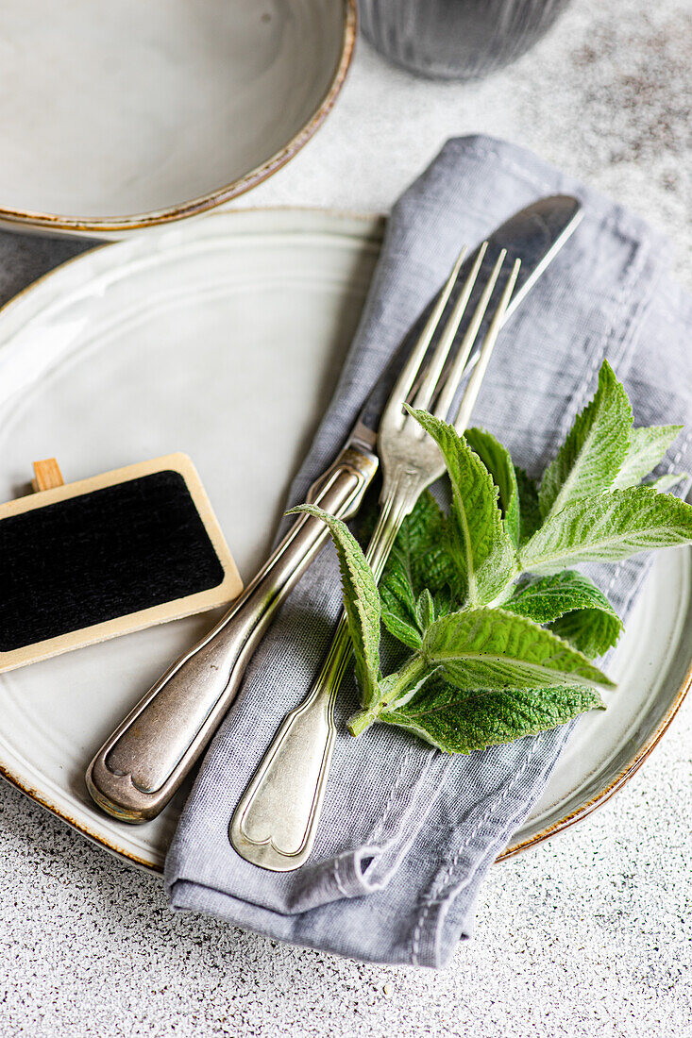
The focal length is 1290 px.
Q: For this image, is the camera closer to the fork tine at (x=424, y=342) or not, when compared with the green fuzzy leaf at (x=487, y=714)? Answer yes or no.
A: No.
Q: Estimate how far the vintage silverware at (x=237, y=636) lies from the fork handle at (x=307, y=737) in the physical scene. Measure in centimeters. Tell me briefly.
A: Just about 3.8 cm.
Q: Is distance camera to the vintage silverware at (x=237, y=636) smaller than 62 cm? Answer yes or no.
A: Yes.
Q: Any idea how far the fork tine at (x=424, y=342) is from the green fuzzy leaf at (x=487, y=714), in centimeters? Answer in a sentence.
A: That's roughly 13.8 cm.
